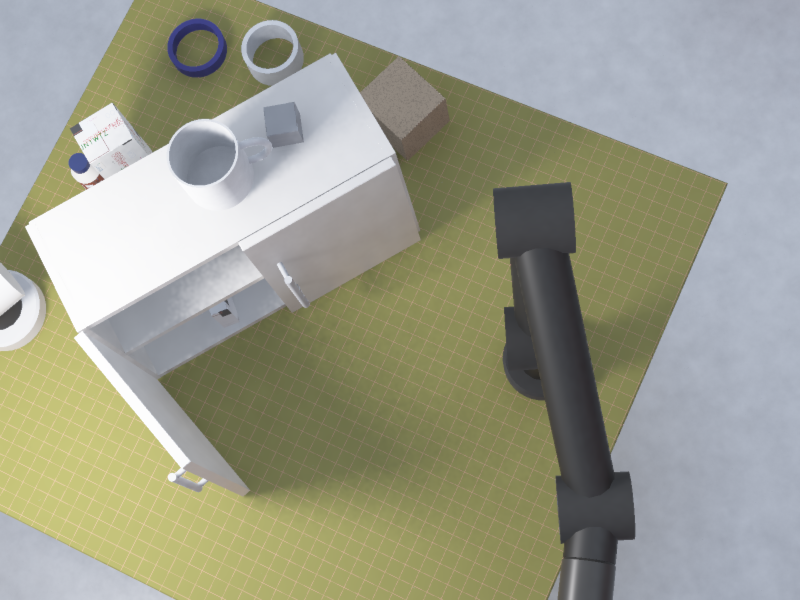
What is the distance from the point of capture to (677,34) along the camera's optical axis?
9.803 feet

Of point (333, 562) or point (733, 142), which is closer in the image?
point (333, 562)

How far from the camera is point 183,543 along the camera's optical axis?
1.927 m

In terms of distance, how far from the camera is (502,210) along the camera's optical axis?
1584 millimetres

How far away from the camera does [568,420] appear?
1.649m

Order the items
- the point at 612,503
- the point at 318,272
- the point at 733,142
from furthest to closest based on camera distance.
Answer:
1. the point at 733,142
2. the point at 318,272
3. the point at 612,503

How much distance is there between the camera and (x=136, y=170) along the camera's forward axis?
172.0 centimetres

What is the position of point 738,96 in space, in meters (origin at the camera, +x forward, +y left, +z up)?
(2.934, -0.763, 0.459)

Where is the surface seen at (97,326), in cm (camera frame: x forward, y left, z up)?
(174.5, 40.5, -3.6)

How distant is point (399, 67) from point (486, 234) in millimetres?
287

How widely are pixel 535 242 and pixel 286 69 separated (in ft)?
2.134

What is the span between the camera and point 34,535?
2863 millimetres

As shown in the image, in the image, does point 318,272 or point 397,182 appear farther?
point 318,272

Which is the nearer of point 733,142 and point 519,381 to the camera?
point 519,381

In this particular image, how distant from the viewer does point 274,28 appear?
2.083 metres

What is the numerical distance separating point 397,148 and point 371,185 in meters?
0.335

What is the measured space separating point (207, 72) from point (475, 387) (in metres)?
0.675

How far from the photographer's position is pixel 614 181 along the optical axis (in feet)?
6.535

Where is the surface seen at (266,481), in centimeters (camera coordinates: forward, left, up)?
(193.6, 19.9, -27.0)

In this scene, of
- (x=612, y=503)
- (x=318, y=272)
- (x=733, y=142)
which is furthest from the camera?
(x=733, y=142)

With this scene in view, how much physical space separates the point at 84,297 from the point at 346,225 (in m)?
0.363

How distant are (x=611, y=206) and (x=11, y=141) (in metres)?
1.700

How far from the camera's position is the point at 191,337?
1992mm
